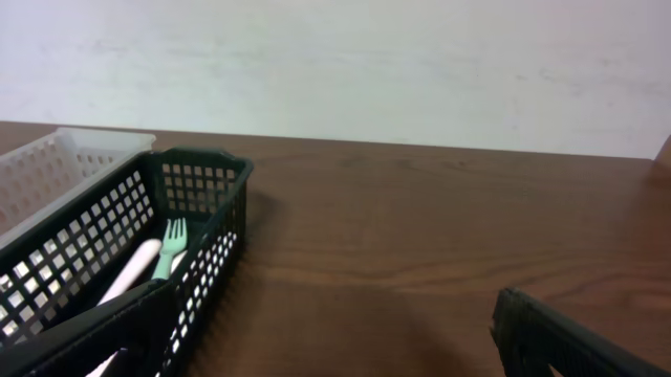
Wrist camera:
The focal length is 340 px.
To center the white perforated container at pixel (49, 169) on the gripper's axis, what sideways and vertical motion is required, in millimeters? left: 309 millimeters / down: 63 millimeters
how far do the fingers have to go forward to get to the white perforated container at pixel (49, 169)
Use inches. 10.5 inches
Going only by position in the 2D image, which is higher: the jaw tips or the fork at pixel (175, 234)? the fork at pixel (175, 234)
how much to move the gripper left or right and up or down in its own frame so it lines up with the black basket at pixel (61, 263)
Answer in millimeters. left: 220 millimeters / down: 98 millimeters
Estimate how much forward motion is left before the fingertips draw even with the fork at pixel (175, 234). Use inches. 9.3 inches
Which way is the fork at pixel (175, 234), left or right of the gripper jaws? left
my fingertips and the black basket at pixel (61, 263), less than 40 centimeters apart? yes
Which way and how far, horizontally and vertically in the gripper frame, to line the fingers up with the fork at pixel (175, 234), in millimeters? left: 170 millimeters / down: 126 millimeters
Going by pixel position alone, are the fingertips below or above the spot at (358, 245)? below
